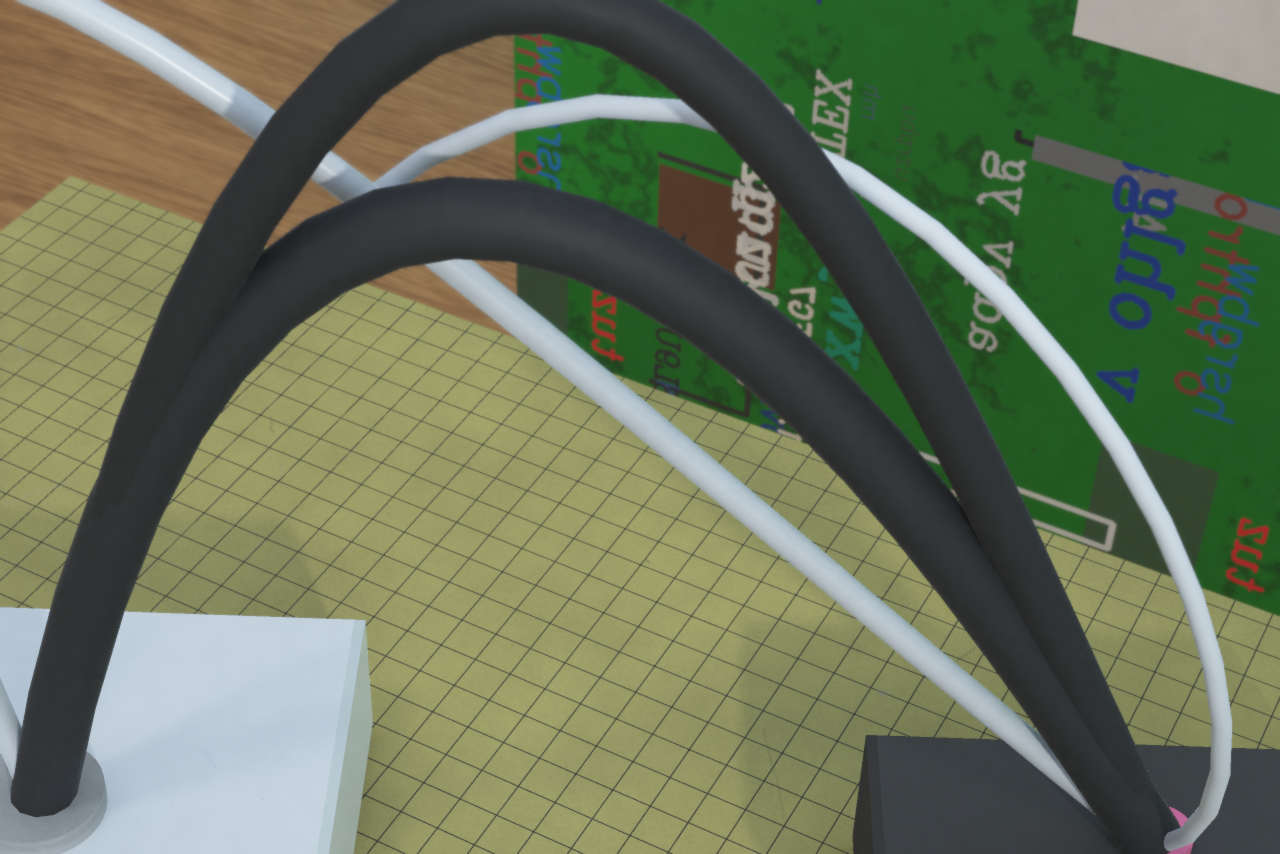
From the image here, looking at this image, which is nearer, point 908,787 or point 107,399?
point 908,787

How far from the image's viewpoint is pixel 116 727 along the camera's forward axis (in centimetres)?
47.0

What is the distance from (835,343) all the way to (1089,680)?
1.747 feet

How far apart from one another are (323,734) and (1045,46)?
0.444 metres

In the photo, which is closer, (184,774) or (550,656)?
(184,774)

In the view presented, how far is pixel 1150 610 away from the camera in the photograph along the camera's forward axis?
0.554 meters

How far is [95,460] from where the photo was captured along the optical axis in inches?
22.98

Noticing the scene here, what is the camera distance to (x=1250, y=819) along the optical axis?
1.508 feet

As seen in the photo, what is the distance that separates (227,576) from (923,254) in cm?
40.8

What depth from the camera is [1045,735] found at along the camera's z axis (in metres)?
0.424

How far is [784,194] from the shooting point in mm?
336

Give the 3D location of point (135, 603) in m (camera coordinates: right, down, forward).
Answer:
(-0.118, 0.041, 0.547)

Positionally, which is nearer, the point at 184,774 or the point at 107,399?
the point at 184,774

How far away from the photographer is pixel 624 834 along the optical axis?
0.499 metres

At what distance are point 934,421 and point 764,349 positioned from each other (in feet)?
0.101

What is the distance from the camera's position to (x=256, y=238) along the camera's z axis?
1.129 ft

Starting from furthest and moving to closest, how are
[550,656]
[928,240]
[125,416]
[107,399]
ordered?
[107,399] > [550,656] > [125,416] > [928,240]

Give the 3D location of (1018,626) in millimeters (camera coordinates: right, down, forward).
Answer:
(65, 34, 403)

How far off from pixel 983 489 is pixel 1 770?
0.203 meters

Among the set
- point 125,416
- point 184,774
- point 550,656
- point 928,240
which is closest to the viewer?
point 928,240

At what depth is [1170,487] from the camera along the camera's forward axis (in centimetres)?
90.0

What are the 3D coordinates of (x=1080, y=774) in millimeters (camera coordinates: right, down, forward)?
(81, 64, 430)

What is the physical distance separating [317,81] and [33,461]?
0.284 metres
